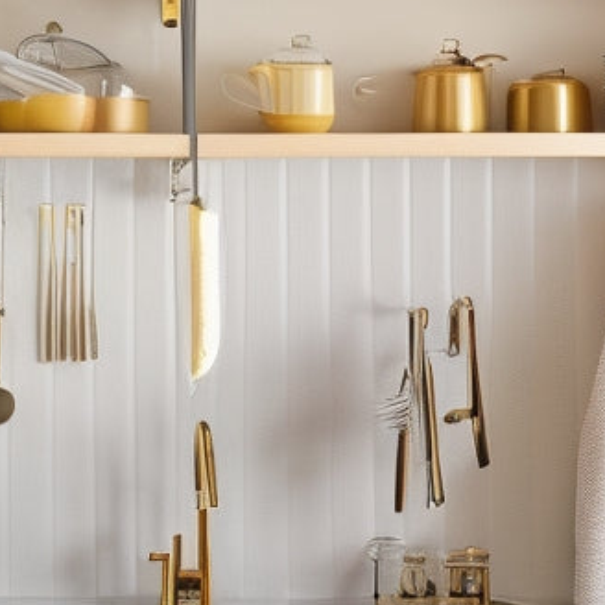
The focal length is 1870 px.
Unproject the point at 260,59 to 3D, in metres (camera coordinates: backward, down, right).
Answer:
(-3.07, -0.40, -0.07)

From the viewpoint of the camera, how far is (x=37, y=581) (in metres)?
3.06

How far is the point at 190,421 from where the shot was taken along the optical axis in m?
3.08

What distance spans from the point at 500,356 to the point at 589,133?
0.44 metres

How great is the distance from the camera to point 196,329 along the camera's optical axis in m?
2.85

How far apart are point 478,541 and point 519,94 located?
2.44ft

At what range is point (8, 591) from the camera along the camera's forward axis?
3.05 metres

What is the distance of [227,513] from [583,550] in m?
0.58

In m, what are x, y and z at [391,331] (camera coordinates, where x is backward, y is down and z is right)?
(-3.11, 0.05, 0.15)

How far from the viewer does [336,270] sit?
3098mm

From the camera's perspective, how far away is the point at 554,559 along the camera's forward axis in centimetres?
314

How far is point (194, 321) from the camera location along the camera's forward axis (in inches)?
112

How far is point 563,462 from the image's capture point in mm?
3137

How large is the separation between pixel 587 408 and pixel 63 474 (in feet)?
2.83

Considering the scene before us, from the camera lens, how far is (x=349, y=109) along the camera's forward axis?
308 centimetres

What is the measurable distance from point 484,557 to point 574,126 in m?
0.70

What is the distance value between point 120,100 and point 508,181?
0.68 m

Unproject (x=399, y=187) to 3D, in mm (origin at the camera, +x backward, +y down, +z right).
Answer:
(-3097, -191, 160)
